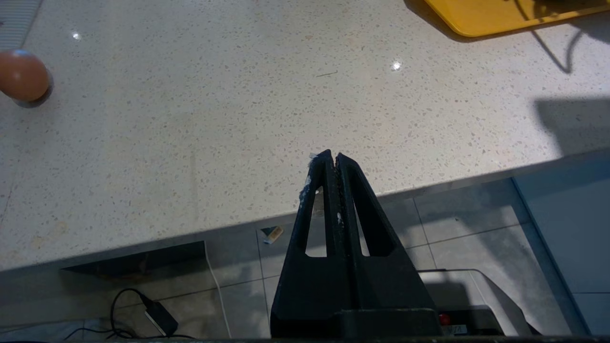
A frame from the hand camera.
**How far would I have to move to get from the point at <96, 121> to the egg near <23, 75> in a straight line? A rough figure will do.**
about 83 millimeters

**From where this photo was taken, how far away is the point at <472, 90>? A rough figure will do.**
about 345 millimeters

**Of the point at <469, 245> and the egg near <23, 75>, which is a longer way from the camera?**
the point at <469, 245>

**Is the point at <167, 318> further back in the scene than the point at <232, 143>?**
yes

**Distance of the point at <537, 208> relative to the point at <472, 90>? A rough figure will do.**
about 972 millimeters

